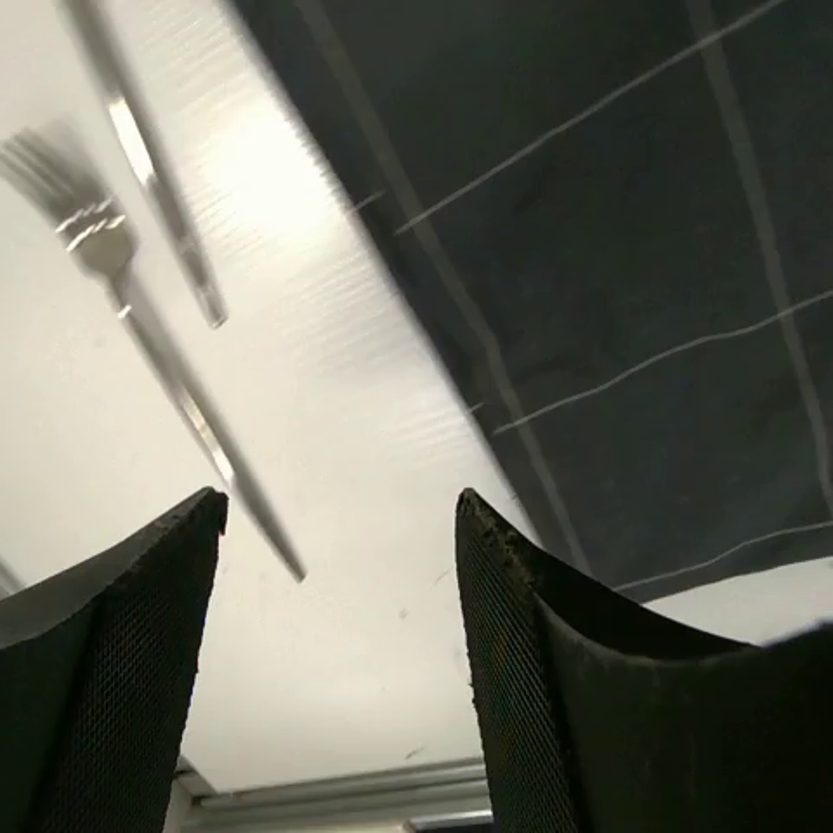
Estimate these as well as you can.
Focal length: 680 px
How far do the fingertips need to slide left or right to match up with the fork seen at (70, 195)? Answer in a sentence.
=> Measured sideways from the fingers, the position of the fork seen at (70, 195) is 0.107 metres left.
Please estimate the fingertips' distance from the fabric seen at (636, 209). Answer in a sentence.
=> The separation between the fingertips and the fabric seen at (636, 209) measures 0.143 metres.
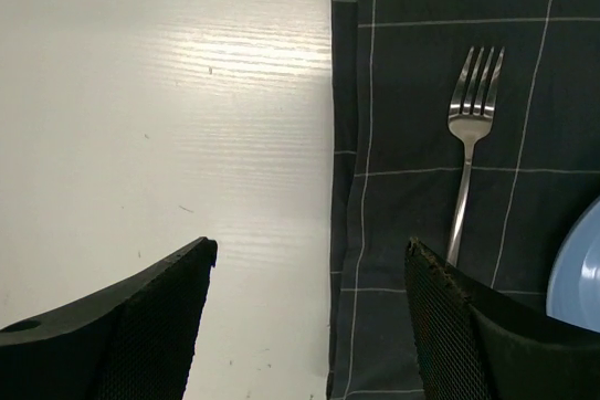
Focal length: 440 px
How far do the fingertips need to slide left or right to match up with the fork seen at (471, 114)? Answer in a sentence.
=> Measured sideways from the fingers, the position of the fork seen at (471, 114) is 0.095 metres right.
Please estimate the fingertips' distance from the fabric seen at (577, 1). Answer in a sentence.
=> The separation between the fingertips and the fabric seen at (577, 1) measures 0.212 metres.
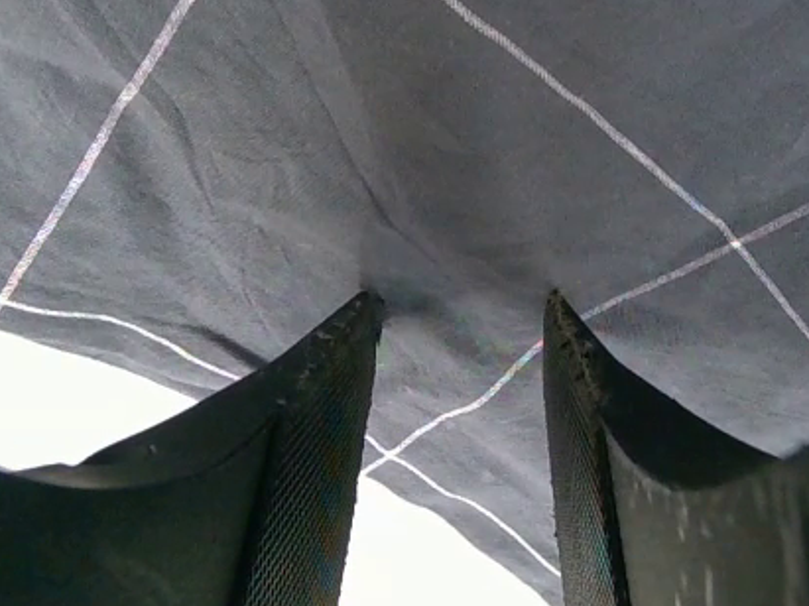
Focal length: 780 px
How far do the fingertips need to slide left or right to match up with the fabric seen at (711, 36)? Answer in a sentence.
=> Measured sideways from the fingers, the position of the fabric seen at (711, 36) is 0.034 metres right.
